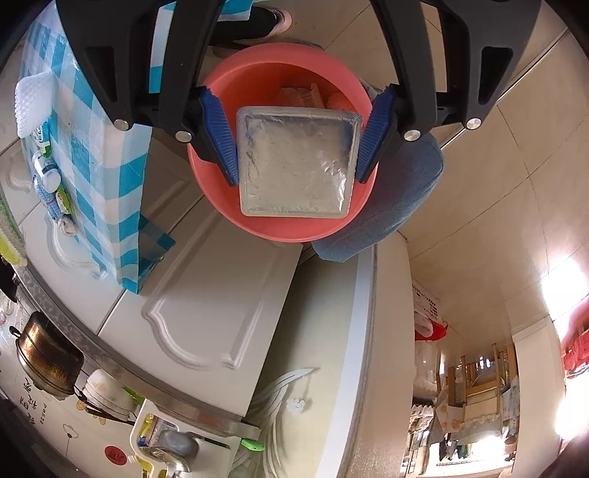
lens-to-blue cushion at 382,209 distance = 26.4 cm.
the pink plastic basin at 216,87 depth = 18.0 cm.
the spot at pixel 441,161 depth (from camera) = 21.7 cm.
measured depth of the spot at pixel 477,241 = 75.7 cm.
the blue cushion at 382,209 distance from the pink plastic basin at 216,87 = 23.5 cm.
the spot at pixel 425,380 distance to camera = 205.8 cm.
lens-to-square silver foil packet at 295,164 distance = 11.2 cm.
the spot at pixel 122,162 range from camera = 17.8 cm.
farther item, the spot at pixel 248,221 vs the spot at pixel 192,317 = The spot at pixel 192,317.
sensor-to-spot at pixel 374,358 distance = 38.4 cm.
